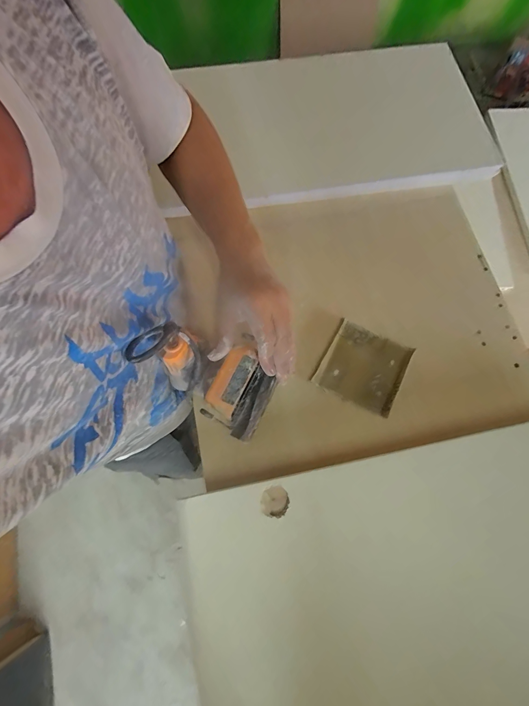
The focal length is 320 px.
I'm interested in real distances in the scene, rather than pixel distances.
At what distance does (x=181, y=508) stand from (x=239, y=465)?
8.9 centimetres

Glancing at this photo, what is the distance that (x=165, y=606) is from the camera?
1.158 meters

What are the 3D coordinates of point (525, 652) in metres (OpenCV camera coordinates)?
(0.291, 0.334, 0.352)

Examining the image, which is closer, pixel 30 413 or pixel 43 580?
pixel 30 413

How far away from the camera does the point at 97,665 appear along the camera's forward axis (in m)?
1.180

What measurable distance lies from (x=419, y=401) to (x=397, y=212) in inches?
12.85

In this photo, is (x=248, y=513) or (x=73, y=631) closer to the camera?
(x=248, y=513)

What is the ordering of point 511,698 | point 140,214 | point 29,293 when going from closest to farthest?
point 29,293, point 140,214, point 511,698

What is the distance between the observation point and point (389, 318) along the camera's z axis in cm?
48.6

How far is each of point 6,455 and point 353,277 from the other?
480 millimetres

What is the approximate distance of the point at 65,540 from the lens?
122.2 cm

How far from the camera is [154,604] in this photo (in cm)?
115.9

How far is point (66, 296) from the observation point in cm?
19.6

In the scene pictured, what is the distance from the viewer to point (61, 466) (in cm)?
22.6

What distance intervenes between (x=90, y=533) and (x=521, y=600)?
1.386 metres

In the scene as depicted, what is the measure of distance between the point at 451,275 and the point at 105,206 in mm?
523

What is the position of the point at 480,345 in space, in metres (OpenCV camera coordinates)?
(0.328, -0.011, 0.478)

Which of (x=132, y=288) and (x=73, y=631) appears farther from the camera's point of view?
(x=73, y=631)

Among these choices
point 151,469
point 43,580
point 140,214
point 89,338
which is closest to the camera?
point 89,338

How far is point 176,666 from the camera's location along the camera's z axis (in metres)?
1.141

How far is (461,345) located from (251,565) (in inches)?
16.34

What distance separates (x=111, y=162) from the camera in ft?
0.711

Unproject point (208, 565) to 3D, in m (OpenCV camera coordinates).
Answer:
(-0.061, 0.232, 0.343)
